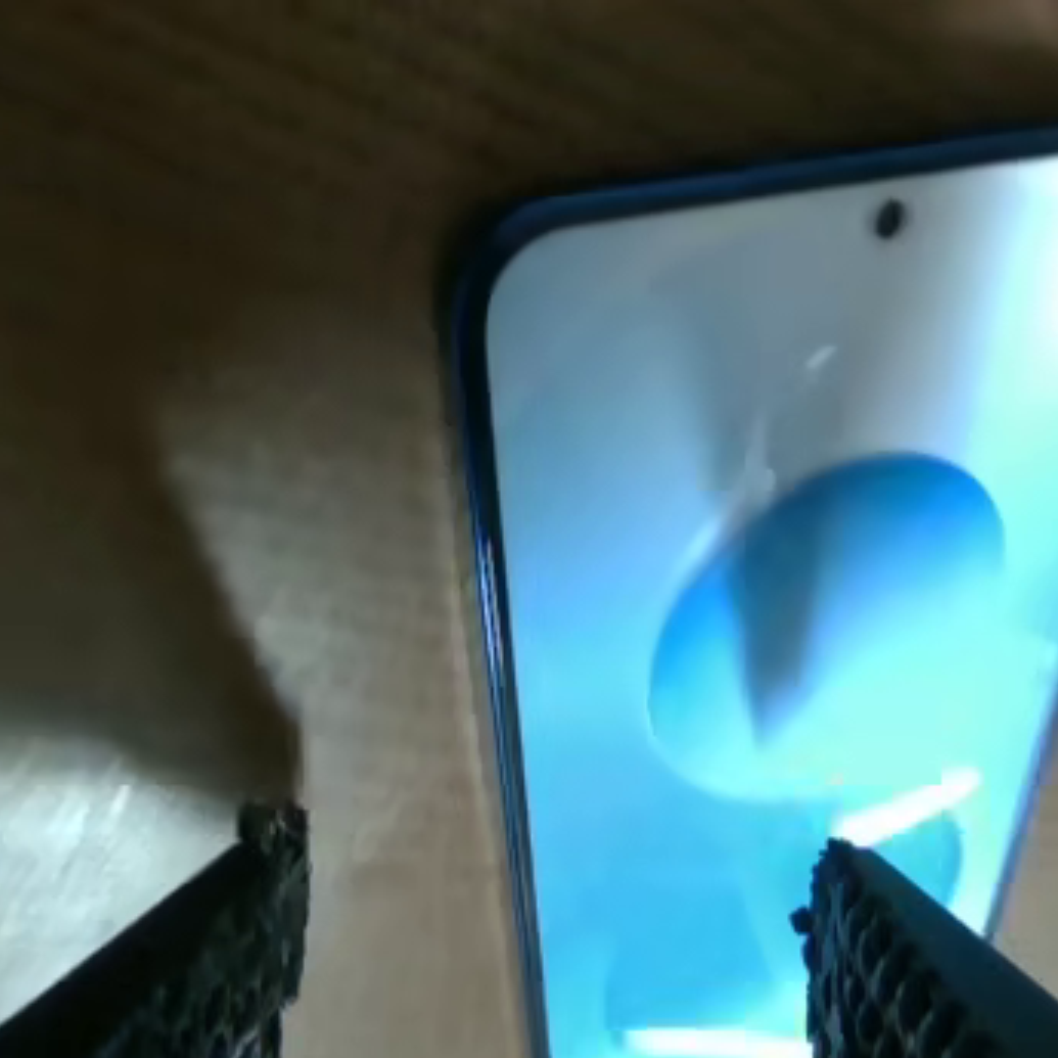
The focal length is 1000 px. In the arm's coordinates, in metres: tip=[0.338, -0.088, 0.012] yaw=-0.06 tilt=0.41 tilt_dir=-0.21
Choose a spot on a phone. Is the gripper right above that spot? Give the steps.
Phone: at (811, 363)
Going straight down, the gripper lands at: (492, 800)
Offset right in the picture ≈ 0.029 m
Offset up in the picture ≈ 0.048 m
Picture right, in the arm's axes = (cos(yaw), sin(yaw)) = (cos(-0.06), sin(-0.06)) = (0.998, -0.060)
Picture up, in the arm's axes = (-sin(yaw), cos(yaw)) = (0.060, 0.998)
Move = offset right × picture right + offset up × picture up = 0.029 × (0.998, -0.060) + 0.048 × (0.060, 0.998) = (0.032, 0.046) m
Target = tip + move = (0.338, -0.088) + (0.032, 0.046) = (0.370, -0.042) m
Length of the move = √(0.032² + 0.046²) = 0.056 m
Lined up (within 0.02 m)? 0.056 ≥ 0.02, so no
